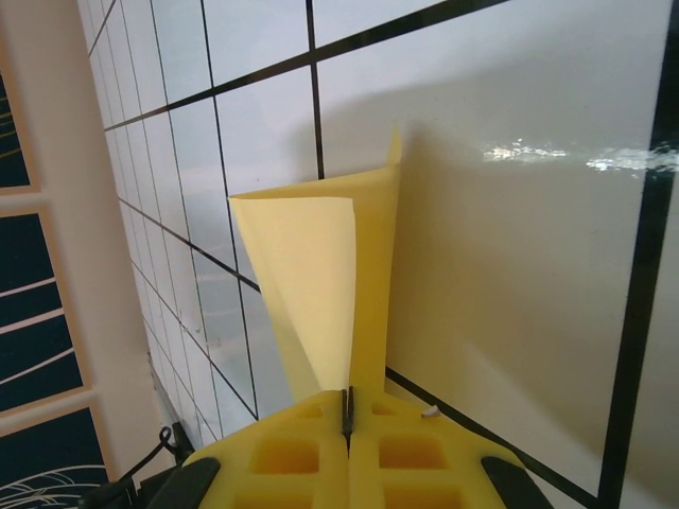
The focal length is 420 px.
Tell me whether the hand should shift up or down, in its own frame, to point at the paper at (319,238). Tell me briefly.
It's up.
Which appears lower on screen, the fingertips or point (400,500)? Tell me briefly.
In the picture, point (400,500) appears lower than the fingertips.
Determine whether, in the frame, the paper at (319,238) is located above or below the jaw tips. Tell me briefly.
In the frame, the paper at (319,238) is above the jaw tips.
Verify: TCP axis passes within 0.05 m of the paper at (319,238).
yes
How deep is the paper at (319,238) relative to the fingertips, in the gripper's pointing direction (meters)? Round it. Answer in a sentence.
Projected onto the approach axis, the distance from the fingertips to the paper at (319,238) comes to 0.03 m.
